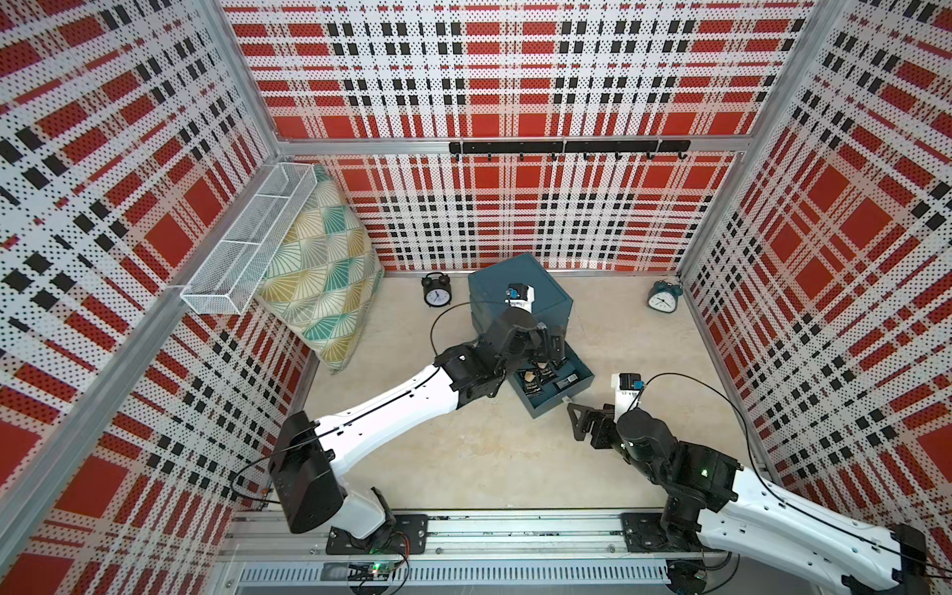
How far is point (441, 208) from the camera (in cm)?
109.5
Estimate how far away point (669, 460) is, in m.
0.552
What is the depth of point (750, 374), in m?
0.961
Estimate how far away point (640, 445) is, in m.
0.547
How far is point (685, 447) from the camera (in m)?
0.583
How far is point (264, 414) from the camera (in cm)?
88.5
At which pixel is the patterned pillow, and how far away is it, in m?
(321, 281), 0.869 m
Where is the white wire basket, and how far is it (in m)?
(232, 274), 0.708 m
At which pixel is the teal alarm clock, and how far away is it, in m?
(664, 295), 1.092 m
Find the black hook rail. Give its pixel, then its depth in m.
(618, 147), 0.903 m
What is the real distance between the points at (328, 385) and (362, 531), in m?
0.452
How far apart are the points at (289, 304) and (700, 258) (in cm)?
120.4
